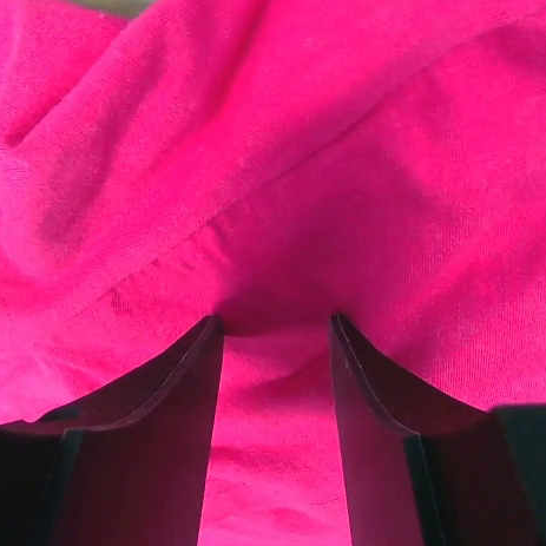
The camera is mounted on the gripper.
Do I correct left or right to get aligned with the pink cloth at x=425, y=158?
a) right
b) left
a
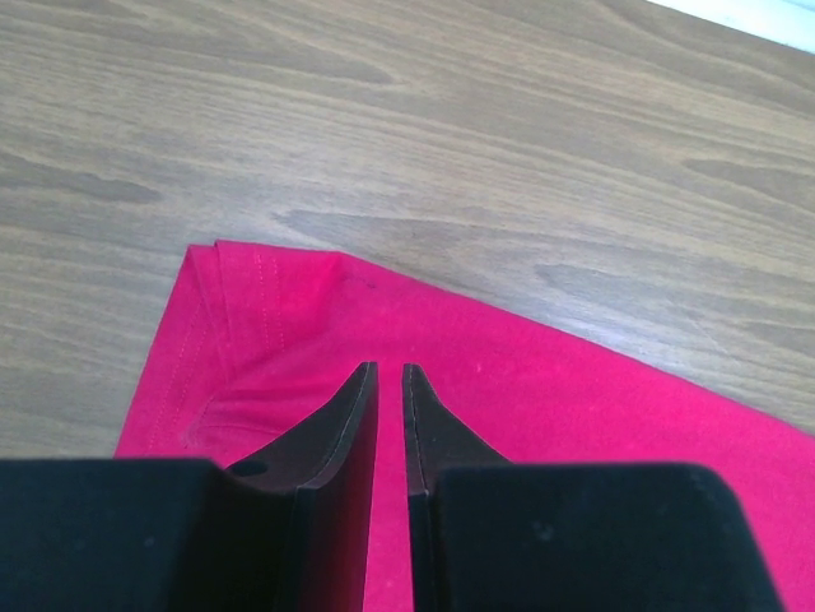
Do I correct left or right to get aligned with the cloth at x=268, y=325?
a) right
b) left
b
